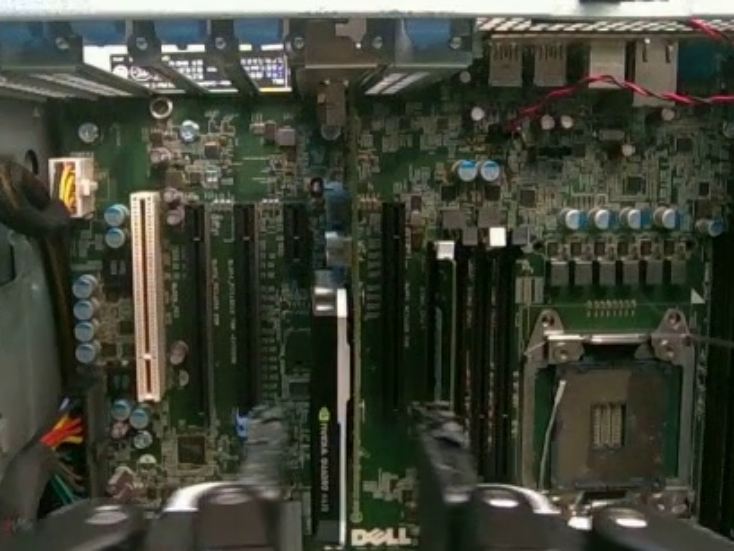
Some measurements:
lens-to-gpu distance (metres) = 0.237
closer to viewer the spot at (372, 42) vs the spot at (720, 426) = spot at (372, 42)
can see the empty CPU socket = yes
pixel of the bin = no bin in view
